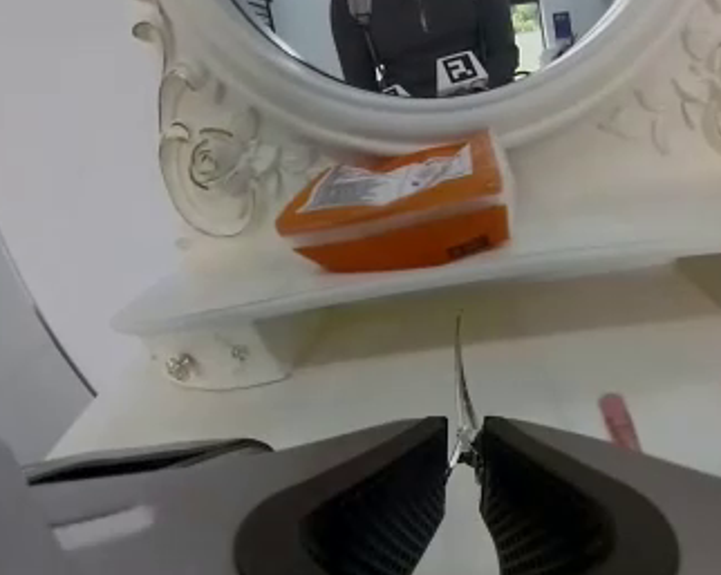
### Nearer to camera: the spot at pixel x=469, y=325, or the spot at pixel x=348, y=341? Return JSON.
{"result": "spot at pixel x=469, y=325"}

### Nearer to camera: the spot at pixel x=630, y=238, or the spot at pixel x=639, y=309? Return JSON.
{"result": "spot at pixel x=630, y=238"}

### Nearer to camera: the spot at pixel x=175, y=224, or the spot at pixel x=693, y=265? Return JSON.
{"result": "spot at pixel x=693, y=265"}

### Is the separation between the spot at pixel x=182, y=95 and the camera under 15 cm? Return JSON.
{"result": false}

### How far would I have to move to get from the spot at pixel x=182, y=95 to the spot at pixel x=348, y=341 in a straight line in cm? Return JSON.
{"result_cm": 29.2}

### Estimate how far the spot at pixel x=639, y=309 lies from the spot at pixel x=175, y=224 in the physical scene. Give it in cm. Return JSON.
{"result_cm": 49.0}

